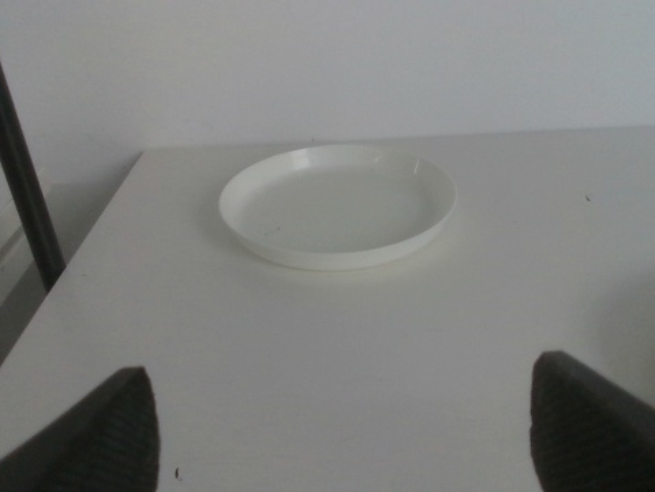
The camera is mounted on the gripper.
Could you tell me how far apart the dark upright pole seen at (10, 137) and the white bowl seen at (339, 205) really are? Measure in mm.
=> 244mm
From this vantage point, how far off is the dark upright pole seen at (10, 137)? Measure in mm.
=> 404mm
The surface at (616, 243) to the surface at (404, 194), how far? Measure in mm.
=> 169mm
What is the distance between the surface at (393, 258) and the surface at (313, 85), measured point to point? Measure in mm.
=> 252mm
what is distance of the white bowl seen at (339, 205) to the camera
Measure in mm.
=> 514mm
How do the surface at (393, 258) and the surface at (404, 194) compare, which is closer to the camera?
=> the surface at (393, 258)
